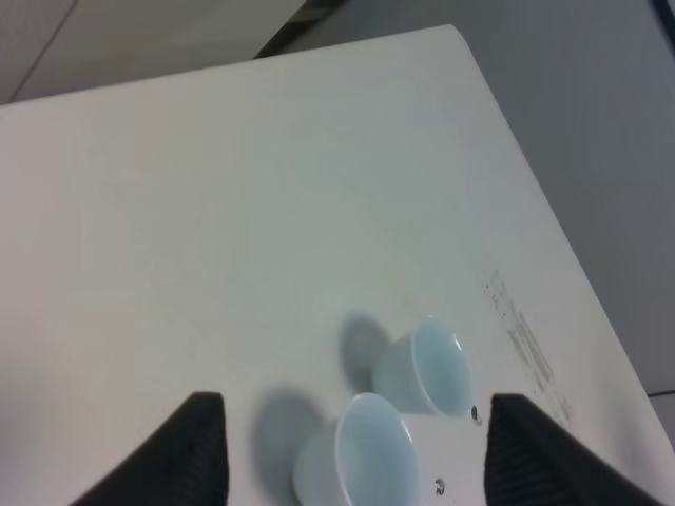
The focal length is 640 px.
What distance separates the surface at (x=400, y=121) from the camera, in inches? 21.2 inches, roughly.
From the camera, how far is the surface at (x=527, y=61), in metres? That's 1.190 metres.
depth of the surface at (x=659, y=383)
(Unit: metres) 1.159 metres, roughly.
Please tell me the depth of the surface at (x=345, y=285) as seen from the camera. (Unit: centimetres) That's 38.1 centimetres.
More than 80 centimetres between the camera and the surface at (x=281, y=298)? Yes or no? No
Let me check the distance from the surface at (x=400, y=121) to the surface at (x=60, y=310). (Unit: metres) 0.365 metres
